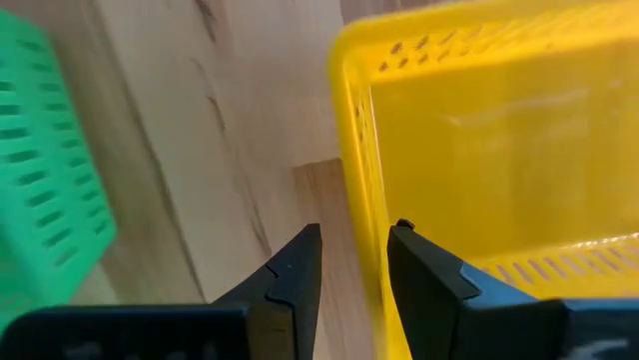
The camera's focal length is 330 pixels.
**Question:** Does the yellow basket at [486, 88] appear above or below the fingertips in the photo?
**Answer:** Above.

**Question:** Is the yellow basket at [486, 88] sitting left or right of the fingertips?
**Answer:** Right.

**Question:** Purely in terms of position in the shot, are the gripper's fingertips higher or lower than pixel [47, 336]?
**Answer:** Higher.

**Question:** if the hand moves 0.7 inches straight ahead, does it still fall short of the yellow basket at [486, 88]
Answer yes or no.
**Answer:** Yes.

